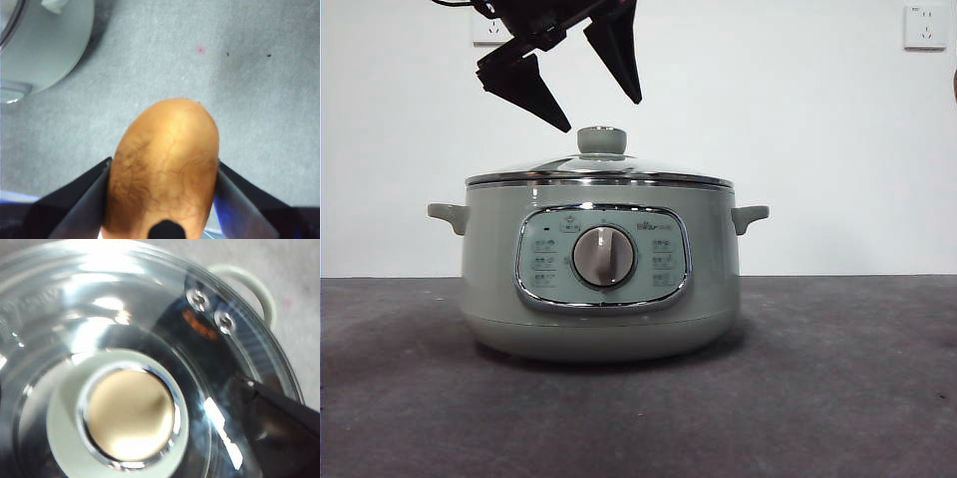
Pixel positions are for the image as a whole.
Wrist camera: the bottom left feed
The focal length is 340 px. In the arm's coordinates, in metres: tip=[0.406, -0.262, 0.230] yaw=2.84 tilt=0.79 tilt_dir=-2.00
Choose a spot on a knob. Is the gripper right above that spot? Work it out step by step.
Knob: pixel (123, 419)
Going straight down, the gripper lands at: (111, 397)
Gap right in the picture: about 0.006 m
Gap up in the picture: about -0.009 m
Picture right, in the arm's axes = (cos(yaw), sin(yaw)) = (cos(2.84), sin(2.84)) = (-0.955, 0.297)
Picture up, in the arm's axes = (-sin(yaw), cos(yaw)) = (-0.297, -0.955)
Move = gap right * picture right + gap up * picture up = 0.006 * (-0.955, 0.297) + (-0.009) * (-0.297, -0.955) = (-0.003, 0.010) m
Goal = tip + move = (0.406, -0.262) + (-0.003, 0.010) = (0.403, -0.252) m
Length of the move = sqrt((-0.003)^2 + 0.010^2) = 0.010 m
Lined up (within 0.02 m)? 0.010 < 0.02, so yes
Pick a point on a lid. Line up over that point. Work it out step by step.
Lid: pixel (21, 332)
Going straight down, the gripper lands at: (111, 397)
Gap right in the picture: about -0.057 m
Gap up in the picture: about 0.064 m
Picture right, in the arm's axes = (cos(yaw), sin(yaw)) = (cos(2.84), sin(2.84)) = (-0.955, 0.297)
Picture up, in the arm's axes = (-sin(yaw), cos(yaw)) = (-0.297, -0.955)
Move = gap right * picture right + gap up * picture up = -0.057 * (-0.955, 0.297) + 0.064 * (-0.297, -0.955) = (0.035, -0.078) m
Goal = tip + move = (0.406, -0.262) + (0.035, -0.078) = (0.441, -0.340) m
Length of the move = sqrt(0.035^2 + (-0.078)^2) = 0.085 m
Lined up to begin with (within 0.02 m)? 0.085 >= 0.02, so no
